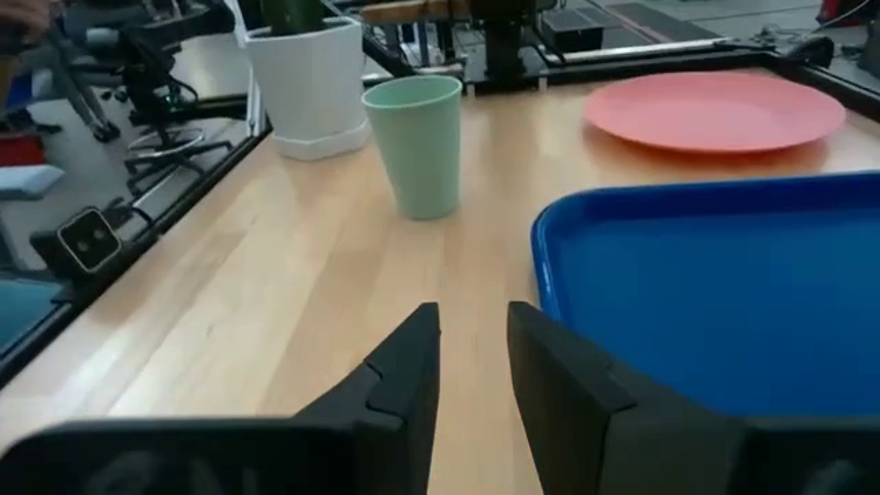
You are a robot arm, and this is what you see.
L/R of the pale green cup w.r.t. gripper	Left
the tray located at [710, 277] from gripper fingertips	24.7 centimeters
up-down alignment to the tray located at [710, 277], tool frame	Down by 6.5 centimeters
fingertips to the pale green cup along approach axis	26.1 centimeters
